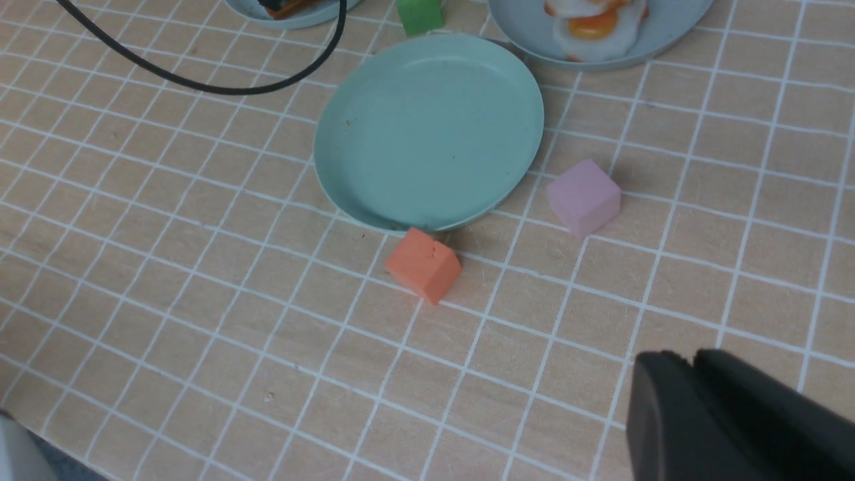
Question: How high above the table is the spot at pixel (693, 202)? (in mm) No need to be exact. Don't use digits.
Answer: Zero millimetres.

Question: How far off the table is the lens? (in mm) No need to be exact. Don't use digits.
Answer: Three hundred ninety-four millimetres.

